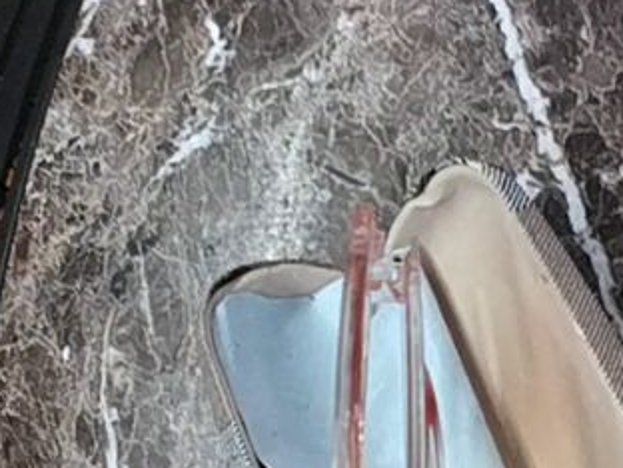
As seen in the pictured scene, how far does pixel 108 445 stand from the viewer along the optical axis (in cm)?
22.2

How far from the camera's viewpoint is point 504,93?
0.223 meters

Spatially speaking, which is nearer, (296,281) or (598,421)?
(598,421)

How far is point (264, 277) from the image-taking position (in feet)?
0.612

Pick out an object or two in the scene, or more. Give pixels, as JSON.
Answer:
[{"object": "open oblong case", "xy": [566, 417]}]

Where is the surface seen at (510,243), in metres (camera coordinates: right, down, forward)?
(0.047, 0.002, 0.157)

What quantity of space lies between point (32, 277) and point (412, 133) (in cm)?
15.8

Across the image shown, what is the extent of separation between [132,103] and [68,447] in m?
0.138

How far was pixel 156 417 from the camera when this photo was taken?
22.0 cm

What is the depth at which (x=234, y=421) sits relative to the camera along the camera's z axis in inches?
6.21

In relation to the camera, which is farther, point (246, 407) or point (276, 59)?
point (276, 59)

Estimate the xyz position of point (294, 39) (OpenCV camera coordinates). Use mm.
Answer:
(-7, -76, 262)

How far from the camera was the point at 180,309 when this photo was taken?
0.763 ft

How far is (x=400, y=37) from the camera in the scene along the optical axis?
246 millimetres

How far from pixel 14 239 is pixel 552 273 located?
0.722 ft

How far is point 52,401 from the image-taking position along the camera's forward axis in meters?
0.237

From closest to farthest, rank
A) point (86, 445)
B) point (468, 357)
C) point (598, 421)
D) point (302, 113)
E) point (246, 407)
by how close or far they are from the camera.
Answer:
1. point (598, 421)
2. point (246, 407)
3. point (468, 357)
4. point (86, 445)
5. point (302, 113)
